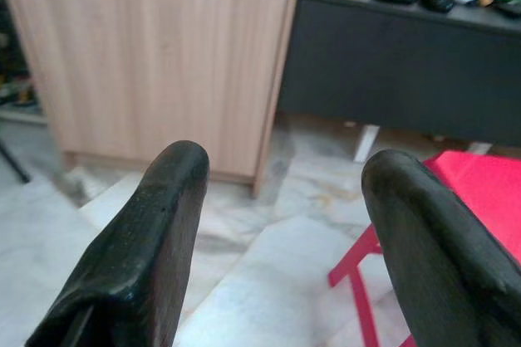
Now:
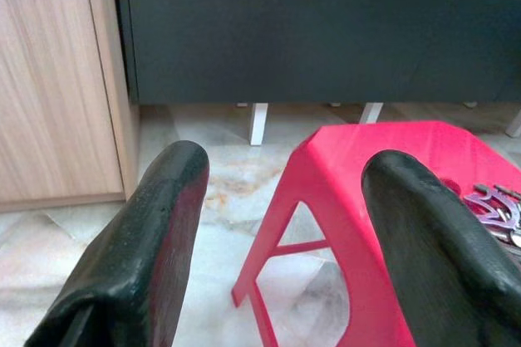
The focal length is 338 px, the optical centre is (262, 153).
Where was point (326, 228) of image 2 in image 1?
hidden
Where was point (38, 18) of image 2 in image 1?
[244, 42]
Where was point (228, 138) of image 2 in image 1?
[334, 151]
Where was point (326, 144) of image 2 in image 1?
[449, 164]
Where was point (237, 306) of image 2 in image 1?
[333, 286]
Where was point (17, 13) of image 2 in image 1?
[232, 38]
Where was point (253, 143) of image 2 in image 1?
[357, 159]
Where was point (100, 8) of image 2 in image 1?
[286, 40]
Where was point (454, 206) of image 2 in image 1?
on the gripper
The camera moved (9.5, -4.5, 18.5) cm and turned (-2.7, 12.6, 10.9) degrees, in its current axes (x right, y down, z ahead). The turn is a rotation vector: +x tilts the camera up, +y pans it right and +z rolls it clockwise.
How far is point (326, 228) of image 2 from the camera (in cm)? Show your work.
In image 1: hidden, so can't triangulate
Depth ≈ 36.7 cm
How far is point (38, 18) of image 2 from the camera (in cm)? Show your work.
In image 1: (244, 42)
Lens distortion: small
Corrected for the turn = (244, 42) rotated by (2.7, -12.6, -10.9) degrees = (143, 32)
Shift in x = 143 - 38 = 105 px
Pixels from centre = 143 - 262 = -119 px
Depth = (focal length × move right - pixels from centre × move ahead) / shift = (338 × 9.5 - (-119) × 18.5) / 105 = (3211 - (-2201.5)) / 105 = 5412.5 / 105 = 51.5 cm
